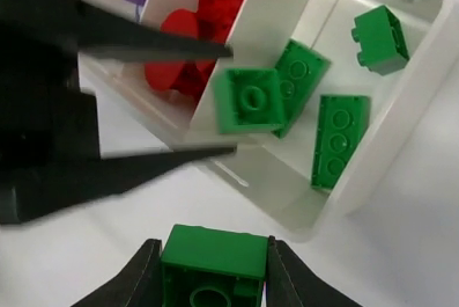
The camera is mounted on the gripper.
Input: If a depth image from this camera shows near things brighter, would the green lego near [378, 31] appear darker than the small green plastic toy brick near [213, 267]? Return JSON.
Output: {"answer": "yes"}
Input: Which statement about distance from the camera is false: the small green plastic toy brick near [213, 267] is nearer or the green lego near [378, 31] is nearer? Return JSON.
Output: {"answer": "the green lego is nearer"}
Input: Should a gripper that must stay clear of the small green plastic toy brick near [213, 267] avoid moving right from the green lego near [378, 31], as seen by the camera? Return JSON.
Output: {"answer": "no"}
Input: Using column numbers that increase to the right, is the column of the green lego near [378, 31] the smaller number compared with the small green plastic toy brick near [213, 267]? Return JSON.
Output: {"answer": "no"}
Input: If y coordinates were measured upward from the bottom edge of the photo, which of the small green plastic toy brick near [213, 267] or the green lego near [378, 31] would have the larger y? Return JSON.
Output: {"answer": "the green lego"}
